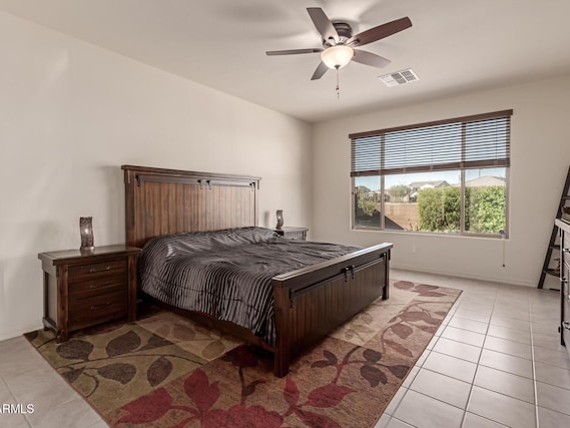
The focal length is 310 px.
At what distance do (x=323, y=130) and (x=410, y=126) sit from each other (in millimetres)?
1770

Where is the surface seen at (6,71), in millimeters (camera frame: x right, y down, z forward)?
(-2460, -1257, 2756)

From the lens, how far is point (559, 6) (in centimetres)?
263

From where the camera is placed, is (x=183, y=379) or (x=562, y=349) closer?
(x=183, y=379)

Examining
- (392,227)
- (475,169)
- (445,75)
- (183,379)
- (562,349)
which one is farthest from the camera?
(392,227)

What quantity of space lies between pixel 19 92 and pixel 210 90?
2263mm

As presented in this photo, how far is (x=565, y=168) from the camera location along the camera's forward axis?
4162 millimetres

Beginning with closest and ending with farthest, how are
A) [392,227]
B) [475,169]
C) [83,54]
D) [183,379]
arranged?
[183,379]
[83,54]
[475,169]
[392,227]

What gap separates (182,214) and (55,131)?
5.15ft

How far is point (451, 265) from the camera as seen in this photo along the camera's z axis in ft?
16.5

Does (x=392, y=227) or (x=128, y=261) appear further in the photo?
(x=392, y=227)

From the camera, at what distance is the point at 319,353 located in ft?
8.12

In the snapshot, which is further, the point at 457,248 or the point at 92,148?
the point at 457,248

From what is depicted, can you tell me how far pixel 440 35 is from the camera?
308 centimetres

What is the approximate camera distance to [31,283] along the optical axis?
292 centimetres

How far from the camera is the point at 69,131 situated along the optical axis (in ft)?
10.3

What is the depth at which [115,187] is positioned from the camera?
3.49 metres

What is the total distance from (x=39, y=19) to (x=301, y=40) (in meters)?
2.42

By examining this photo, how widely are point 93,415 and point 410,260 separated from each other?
16.2 feet

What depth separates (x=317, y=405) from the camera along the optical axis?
1.84m

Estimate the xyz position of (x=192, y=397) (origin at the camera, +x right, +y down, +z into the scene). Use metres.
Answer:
(-0.56, 1.12, 1.90)

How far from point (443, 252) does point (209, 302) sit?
4.06 m

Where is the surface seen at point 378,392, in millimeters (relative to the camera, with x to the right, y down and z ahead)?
(587, 1124, 1976)
